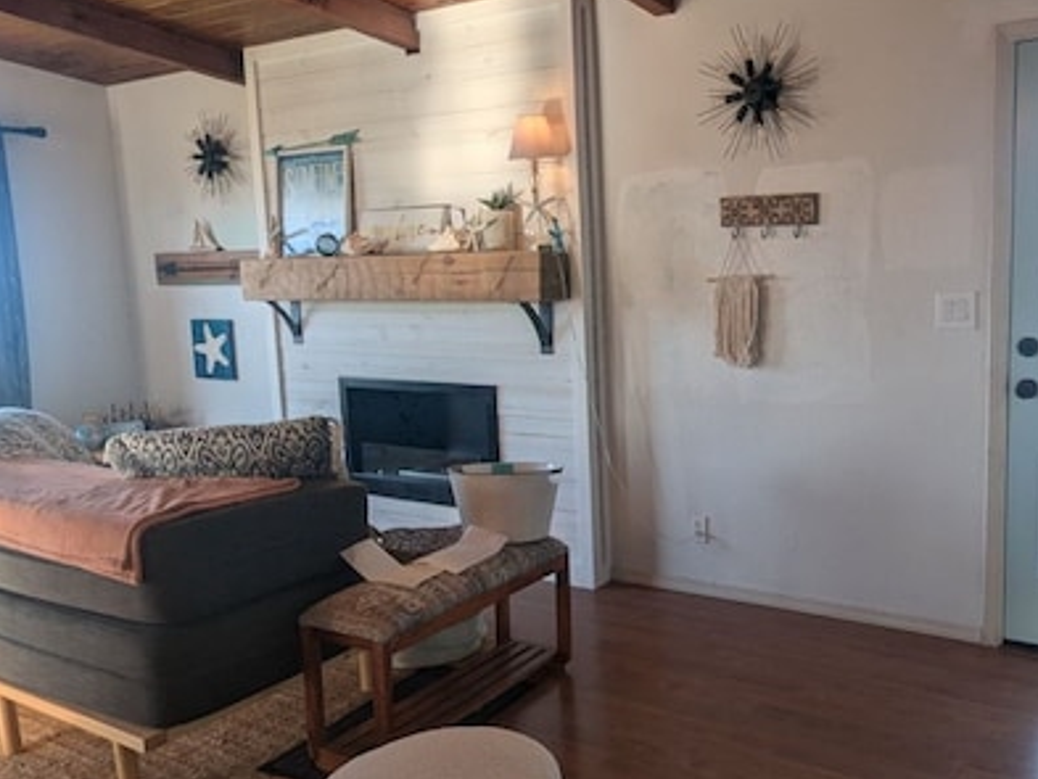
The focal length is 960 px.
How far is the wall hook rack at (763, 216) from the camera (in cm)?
356.4
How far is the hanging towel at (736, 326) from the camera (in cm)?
365.8
